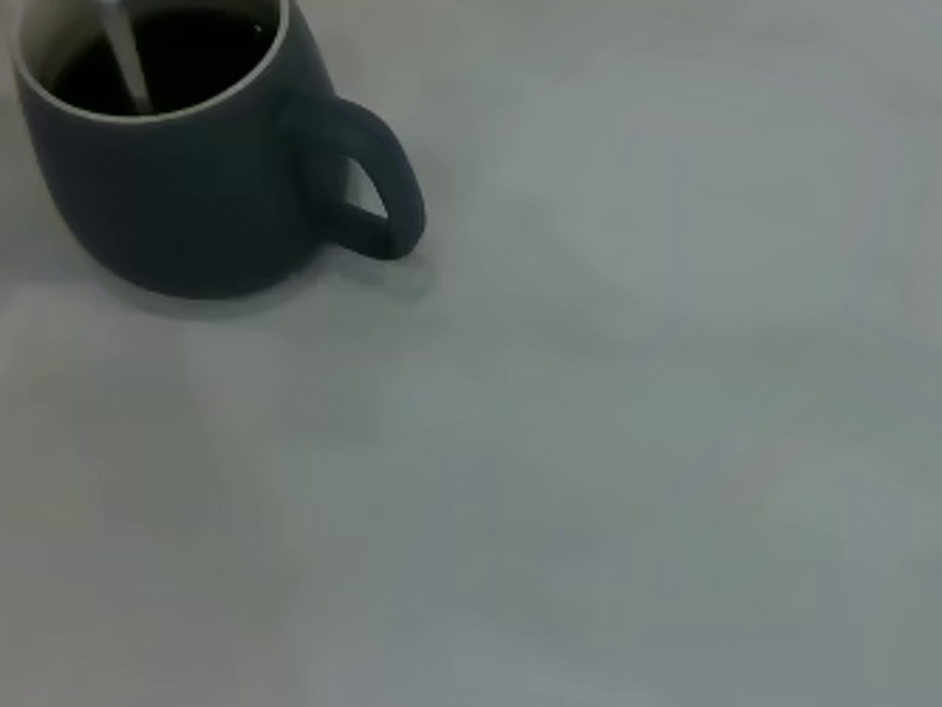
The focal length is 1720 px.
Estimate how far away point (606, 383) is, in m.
0.557
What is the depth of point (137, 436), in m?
0.545
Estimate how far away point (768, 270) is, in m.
0.582
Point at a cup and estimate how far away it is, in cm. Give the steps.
Pixel: (210, 202)
Edge pixels: (41, 166), (325, 77)
Apparent size = sqrt((325 - 41)^2 + (166 - 77)^2) = 298 px
True size: about 8.9 cm
Distance from the camera = focal length * true size / apparent size = 1720 * 8.9 / 298 = 51.4 cm
